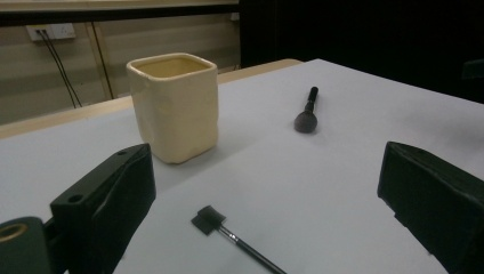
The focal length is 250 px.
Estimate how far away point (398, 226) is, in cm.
23.6
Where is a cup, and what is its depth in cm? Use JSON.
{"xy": [174, 86], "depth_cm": 24.1}
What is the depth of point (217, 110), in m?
0.299
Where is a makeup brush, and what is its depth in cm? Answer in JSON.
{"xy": [209, 219], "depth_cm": 23.2}
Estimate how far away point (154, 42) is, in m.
1.489
